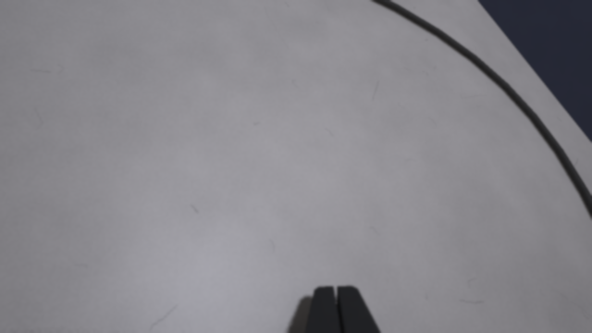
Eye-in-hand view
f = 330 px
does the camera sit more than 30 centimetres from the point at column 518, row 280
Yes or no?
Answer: No
